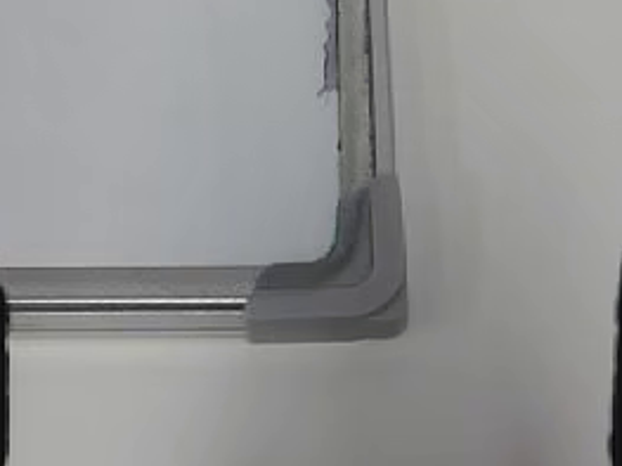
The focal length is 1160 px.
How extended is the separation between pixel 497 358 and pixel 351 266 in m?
0.050

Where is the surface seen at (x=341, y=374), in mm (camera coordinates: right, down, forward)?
(9, 40, 342)

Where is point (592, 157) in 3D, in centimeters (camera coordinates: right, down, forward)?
(9.1, -2.4, 37.5)

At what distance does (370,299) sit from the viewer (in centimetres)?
33.8

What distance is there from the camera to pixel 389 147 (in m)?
0.372

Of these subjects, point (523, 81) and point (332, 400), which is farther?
point (523, 81)

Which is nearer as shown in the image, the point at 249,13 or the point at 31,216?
the point at 31,216

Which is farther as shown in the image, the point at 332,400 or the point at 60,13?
the point at 60,13

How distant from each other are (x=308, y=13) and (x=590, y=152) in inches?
4.21

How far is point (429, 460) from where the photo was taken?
0.330 meters

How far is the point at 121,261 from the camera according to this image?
13.92 inches

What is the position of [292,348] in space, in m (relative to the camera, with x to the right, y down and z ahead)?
(-0.005, 0.033, 0.345)

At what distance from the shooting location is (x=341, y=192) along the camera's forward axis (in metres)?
0.360

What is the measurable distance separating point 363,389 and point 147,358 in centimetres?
6.3

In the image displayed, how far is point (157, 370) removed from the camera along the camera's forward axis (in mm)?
343

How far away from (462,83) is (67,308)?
14.9 centimetres

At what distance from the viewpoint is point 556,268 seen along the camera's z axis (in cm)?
35.7

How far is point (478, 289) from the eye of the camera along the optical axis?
354mm

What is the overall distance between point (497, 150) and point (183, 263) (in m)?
0.108

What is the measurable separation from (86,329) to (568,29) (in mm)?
192

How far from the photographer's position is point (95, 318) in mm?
343
